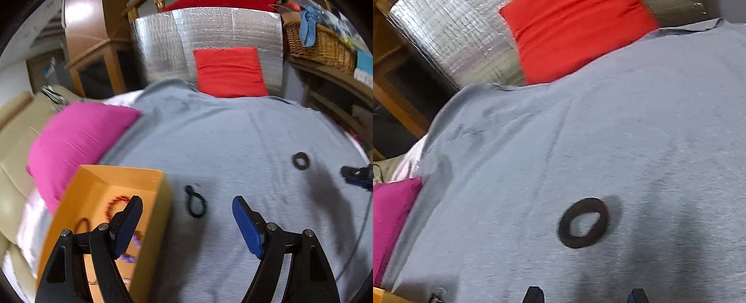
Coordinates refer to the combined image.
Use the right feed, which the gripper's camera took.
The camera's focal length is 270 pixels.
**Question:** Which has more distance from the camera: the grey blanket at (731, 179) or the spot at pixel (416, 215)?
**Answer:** The spot at pixel (416, 215)

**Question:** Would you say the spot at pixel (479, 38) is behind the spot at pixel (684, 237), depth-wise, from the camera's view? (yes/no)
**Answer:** Yes

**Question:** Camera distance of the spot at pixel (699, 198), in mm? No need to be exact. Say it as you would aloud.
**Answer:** One hundred eighty-seven millimetres

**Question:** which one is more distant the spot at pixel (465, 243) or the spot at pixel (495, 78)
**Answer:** The spot at pixel (495, 78)

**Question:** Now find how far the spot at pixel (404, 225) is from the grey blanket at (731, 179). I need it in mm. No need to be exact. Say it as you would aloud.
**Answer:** Five hundred eighty-five millimetres

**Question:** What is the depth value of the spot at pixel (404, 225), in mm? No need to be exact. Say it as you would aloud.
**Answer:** Four hundred ninety-six millimetres

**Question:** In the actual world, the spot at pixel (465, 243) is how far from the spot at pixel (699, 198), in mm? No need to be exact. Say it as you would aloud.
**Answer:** Two hundred ninety-eight millimetres

